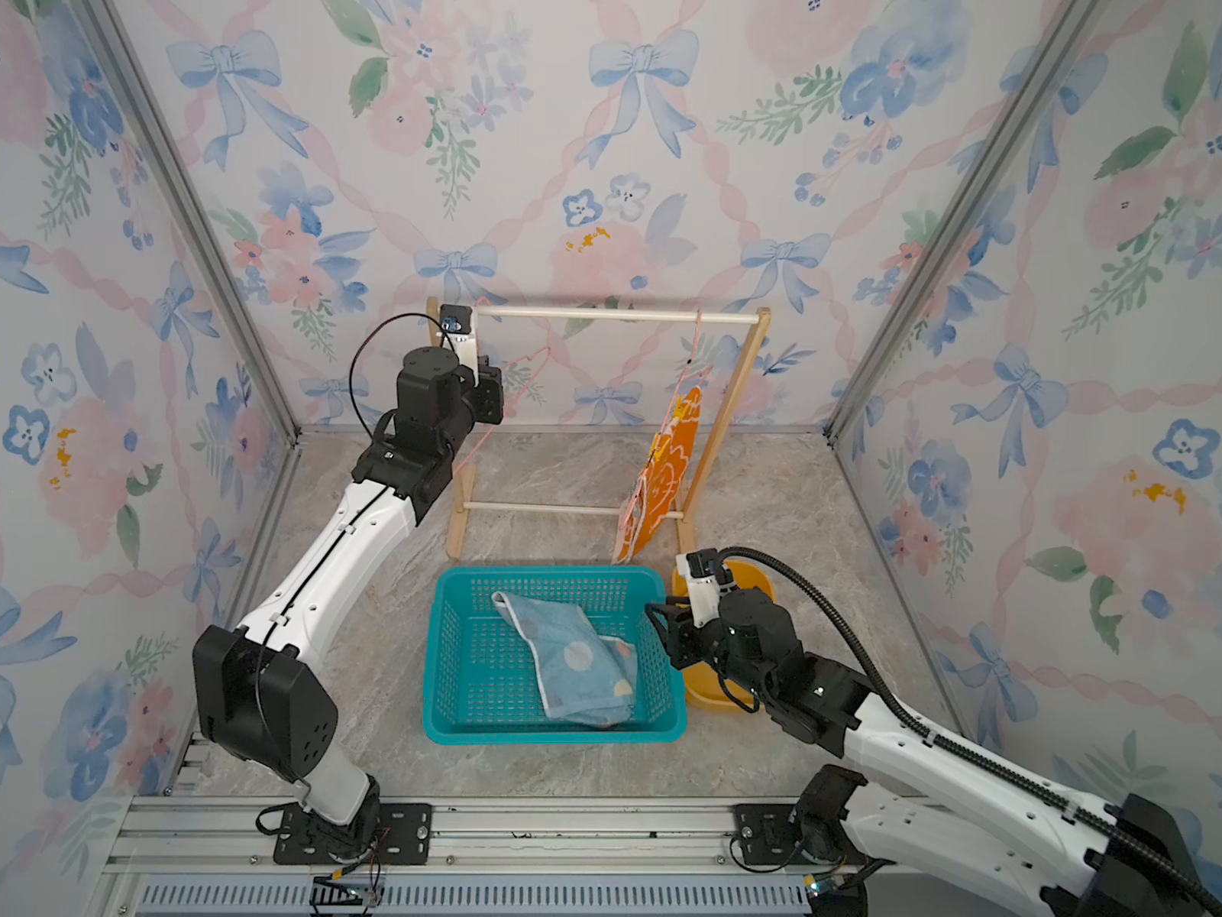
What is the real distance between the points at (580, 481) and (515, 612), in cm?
36.1
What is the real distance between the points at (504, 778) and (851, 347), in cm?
99.9
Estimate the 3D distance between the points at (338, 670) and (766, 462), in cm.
90.9
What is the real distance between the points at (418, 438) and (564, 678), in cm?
45.5
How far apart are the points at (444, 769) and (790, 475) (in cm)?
85.4
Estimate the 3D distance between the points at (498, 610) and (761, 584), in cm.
43.8
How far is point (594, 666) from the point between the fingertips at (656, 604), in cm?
14.3
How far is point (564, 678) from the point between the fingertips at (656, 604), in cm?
18.0
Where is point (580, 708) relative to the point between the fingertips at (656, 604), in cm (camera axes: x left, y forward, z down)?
10.5, 2.5, 15.6
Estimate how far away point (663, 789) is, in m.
0.799
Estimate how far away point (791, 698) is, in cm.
58.2
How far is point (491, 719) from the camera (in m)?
0.858
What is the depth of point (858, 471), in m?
1.206
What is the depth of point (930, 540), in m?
0.983
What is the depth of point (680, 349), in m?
1.117
